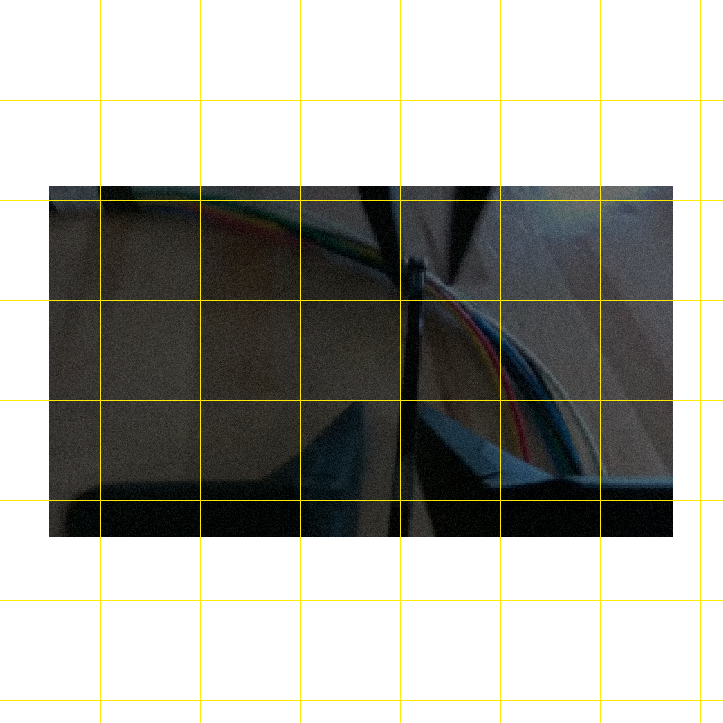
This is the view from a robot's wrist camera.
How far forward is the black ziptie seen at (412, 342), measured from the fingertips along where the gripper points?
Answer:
20mm
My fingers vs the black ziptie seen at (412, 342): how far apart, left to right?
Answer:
8mm right
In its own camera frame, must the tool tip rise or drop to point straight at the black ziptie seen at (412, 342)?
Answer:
Up
